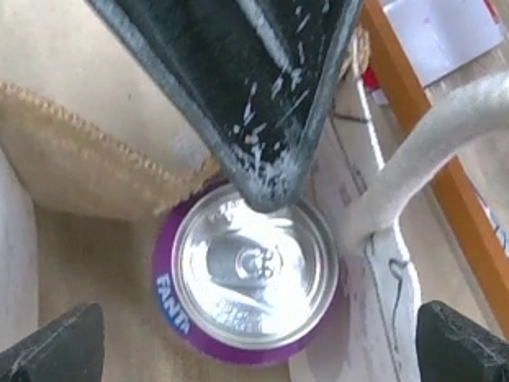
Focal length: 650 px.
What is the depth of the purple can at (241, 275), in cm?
21.0
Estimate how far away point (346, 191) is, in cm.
19.6
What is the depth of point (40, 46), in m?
0.322
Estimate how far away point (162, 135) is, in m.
0.325
